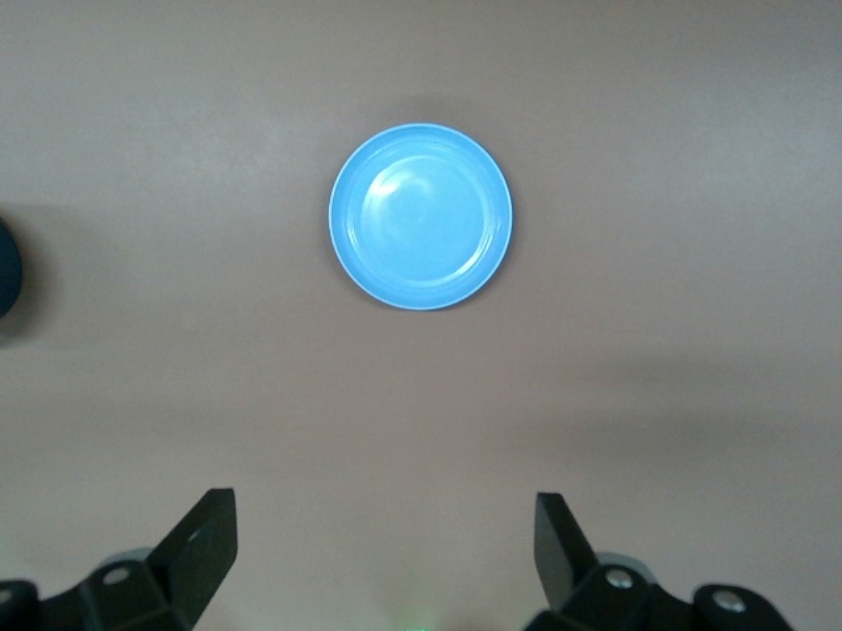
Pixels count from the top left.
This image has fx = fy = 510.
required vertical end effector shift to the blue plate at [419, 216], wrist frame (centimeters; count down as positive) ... -12.5
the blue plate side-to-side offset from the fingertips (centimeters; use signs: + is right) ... 0.9
